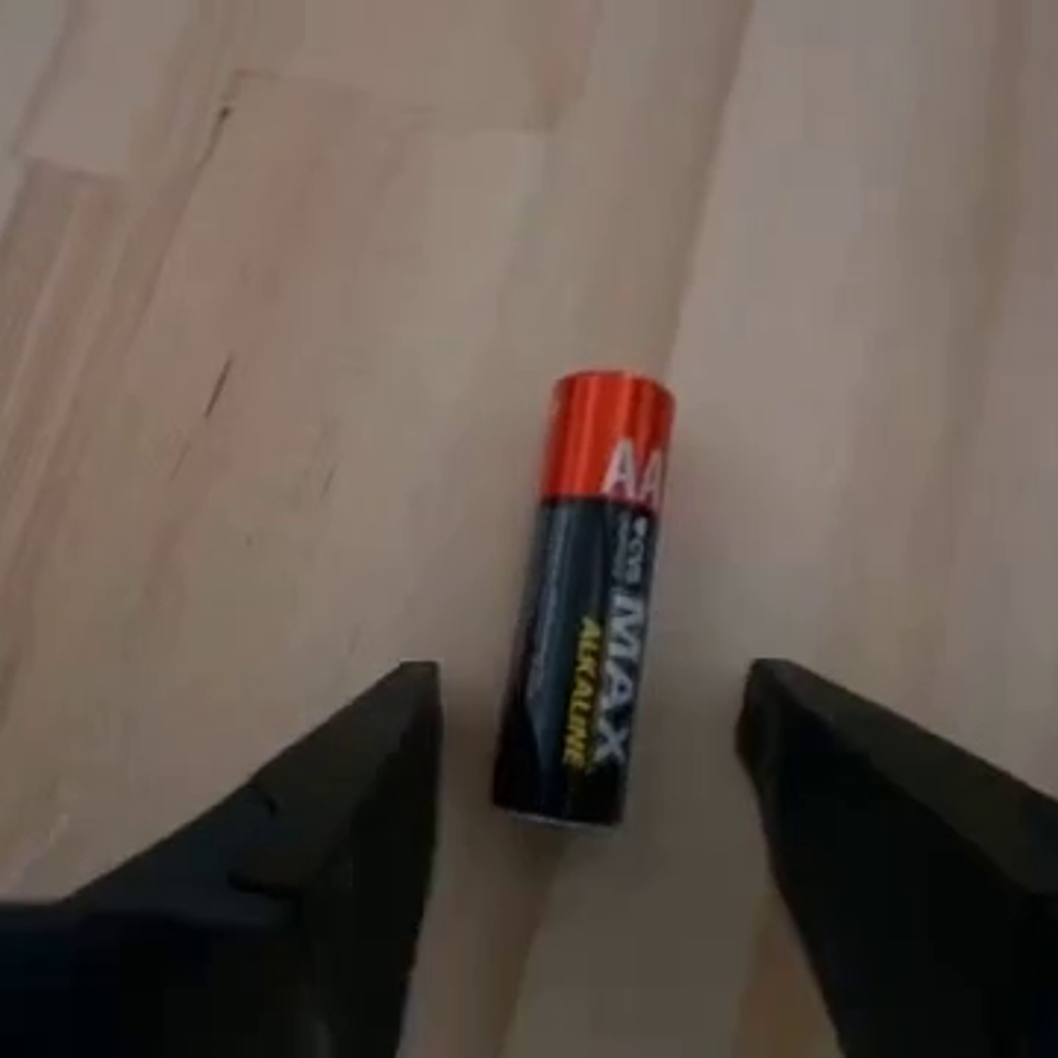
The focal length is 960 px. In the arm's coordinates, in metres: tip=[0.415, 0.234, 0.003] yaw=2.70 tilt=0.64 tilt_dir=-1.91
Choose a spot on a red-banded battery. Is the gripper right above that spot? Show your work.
Red-banded battery: at (589, 598)
Going straight down, the gripper lands at: (588, 703)
Error right in the picture ≈ 0.001 m
Error up in the picture ≈ 0.008 m
Picture right, in the arm's axes = (cos(yaw), sin(yaw)) = (cos(2.70), sin(2.70)) = (-0.904, 0.427)
Picture up, in the arm's axes = (-sin(yaw), cos(yaw)) = (-0.427, -0.904)
Move = error right × picture right + error up × picture up = 0.001 × (-0.904, 0.427) + 0.008 × (-0.427, -0.904) = (-0.004, -0.007) m
Goal = tip + move = (0.415, 0.234) + (-0.004, -0.007) = (0.411, 0.227) m
Length of the move = √((-0.004)² + (-0.007)²) = 0.008 m
Lined up (within 0.02 m)? 0.008 < 0.02, so yes
